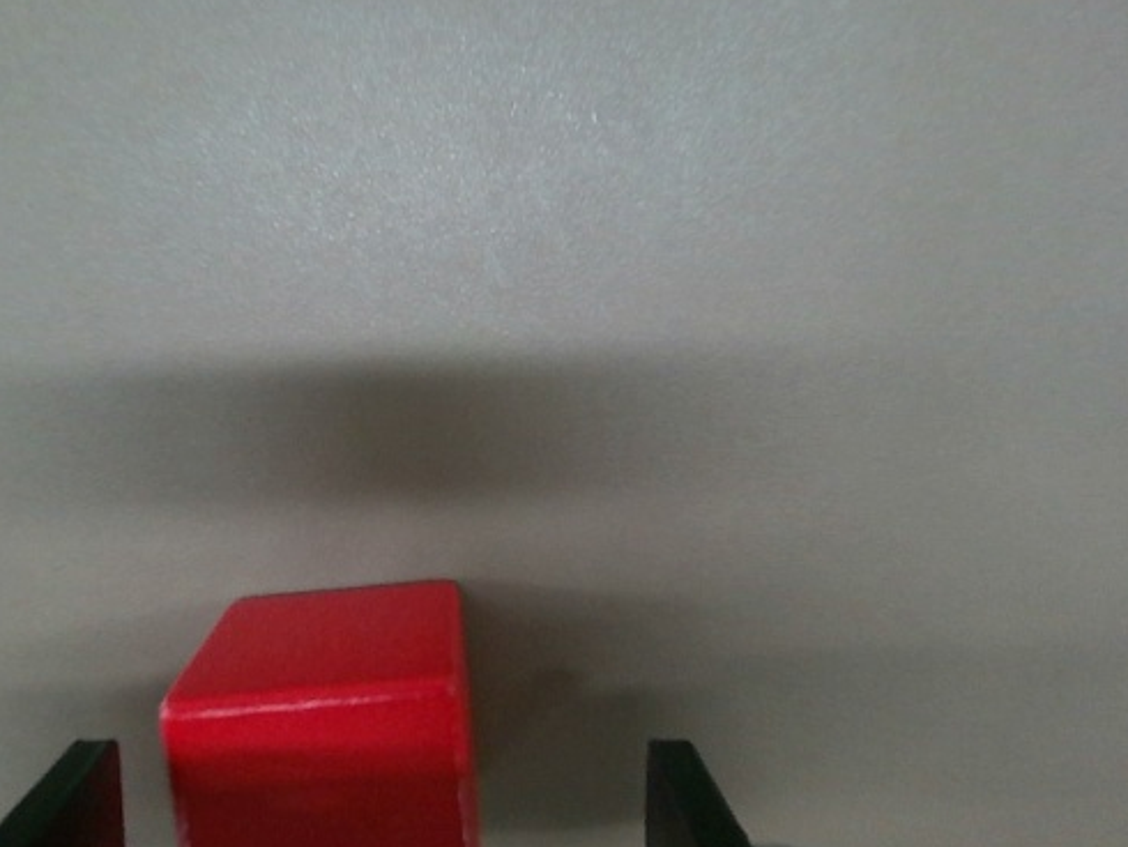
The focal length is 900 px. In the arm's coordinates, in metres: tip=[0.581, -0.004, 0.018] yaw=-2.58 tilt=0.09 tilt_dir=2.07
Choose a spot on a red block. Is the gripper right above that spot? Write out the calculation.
Red block: at (314, 726)
Where the gripper would land: (386, 761)
Gap right in the picture: about -0.010 m
Gap up in the picture: about 0.017 m
Picture right, in the arm's axes = (cos(yaw), sin(yaw)) = (cos(-2.58), sin(-2.58)) = (-0.846, -0.533)
Picture up, in the arm's axes = (-sin(yaw), cos(yaw)) = (0.533, -0.846)
Move = gap right * picture right + gap up * picture up = -0.010 * (-0.846, -0.533) + 0.017 * (0.533, -0.846) = (0.018, -0.009) m
Goal = tip + move = (0.581, -0.004) + (0.018, -0.009) = (0.599, -0.013) m
Length of the move = sqrt(0.018^2 + (-0.009)^2) = 0.02012 m
Lined up (within 0.02 m)? 0.02012 >= 0.02, so no
